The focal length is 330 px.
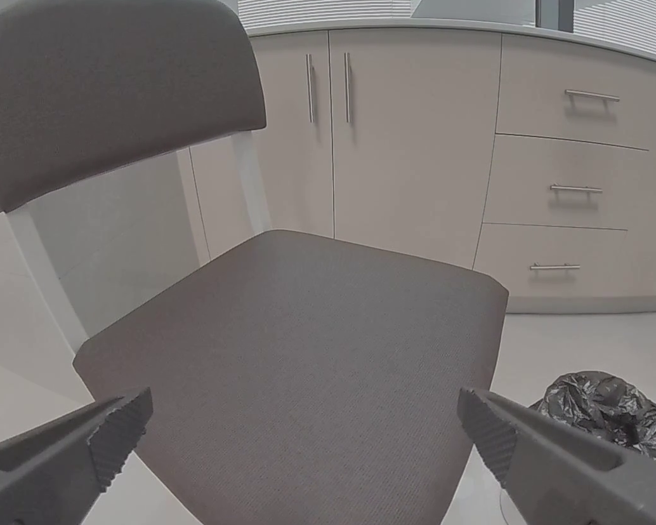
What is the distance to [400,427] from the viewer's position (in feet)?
0.743

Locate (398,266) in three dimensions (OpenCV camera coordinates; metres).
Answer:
(0.090, 0.006, 0.418)

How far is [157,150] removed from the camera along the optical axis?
32.9cm

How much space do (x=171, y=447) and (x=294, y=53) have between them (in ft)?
2.397

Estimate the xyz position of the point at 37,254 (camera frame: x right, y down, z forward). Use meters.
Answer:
(-0.290, -0.001, 0.256)

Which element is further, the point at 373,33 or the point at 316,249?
the point at 373,33

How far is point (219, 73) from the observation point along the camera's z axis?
0.372 metres

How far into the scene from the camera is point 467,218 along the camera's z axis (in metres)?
0.787

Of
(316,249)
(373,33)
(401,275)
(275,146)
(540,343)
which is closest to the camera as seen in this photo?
(401,275)

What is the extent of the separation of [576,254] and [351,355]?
0.839 meters

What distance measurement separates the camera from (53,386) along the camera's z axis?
0.723 metres

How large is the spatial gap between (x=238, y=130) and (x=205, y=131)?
0.229 ft

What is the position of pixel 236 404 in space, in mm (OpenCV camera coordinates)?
(-70, 113, 244)

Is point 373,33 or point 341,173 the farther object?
point 341,173

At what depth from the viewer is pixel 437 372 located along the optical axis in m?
0.269

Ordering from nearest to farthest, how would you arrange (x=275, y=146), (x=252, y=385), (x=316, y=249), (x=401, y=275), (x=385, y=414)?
(x=385, y=414), (x=252, y=385), (x=401, y=275), (x=316, y=249), (x=275, y=146)

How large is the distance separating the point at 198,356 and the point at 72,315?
16.0 cm

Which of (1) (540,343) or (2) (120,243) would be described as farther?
(1) (540,343)

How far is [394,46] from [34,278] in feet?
2.417

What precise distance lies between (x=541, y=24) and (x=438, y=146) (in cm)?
79.7

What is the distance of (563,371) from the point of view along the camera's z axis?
77.7 centimetres

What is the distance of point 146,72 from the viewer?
289 mm

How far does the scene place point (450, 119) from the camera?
26.40 inches
